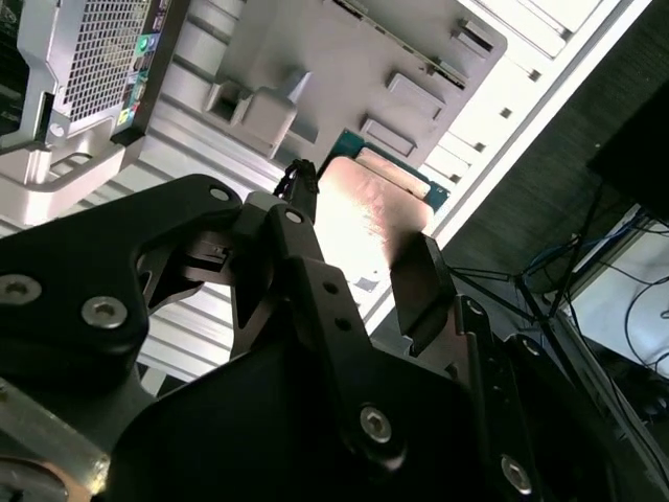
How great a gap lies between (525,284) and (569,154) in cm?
45.2

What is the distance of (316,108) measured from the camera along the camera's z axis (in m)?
0.40

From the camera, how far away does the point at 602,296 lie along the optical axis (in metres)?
1.35

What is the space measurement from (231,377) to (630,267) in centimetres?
154.4

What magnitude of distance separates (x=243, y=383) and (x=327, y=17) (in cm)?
36.7

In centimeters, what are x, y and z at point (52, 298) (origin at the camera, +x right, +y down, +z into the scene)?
(-4.3, 0.8, 6.3)

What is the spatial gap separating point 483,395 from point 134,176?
45.6 centimetres

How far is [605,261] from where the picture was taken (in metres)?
1.28

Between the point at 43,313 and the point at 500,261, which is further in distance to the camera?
the point at 500,261

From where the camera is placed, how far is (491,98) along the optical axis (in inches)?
15.51

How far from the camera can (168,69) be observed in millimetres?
391

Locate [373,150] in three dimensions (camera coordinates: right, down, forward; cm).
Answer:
(1.4, -3.3, 14.1)

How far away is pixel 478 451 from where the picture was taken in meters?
0.07

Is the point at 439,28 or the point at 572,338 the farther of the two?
the point at 572,338

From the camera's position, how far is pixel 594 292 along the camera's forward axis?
1341 mm

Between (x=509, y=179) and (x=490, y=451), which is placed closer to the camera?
(x=490, y=451)

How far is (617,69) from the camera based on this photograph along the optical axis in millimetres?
1123

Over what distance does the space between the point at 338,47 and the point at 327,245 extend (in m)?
0.28

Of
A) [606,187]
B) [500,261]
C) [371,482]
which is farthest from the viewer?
[500,261]

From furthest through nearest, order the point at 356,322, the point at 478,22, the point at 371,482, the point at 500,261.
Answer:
1. the point at 500,261
2. the point at 478,22
3. the point at 356,322
4. the point at 371,482

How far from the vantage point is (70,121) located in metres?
0.29

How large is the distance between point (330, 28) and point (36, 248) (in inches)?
14.03

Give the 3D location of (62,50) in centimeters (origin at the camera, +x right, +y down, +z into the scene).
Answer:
(-16.0, -11.6, 24.1)
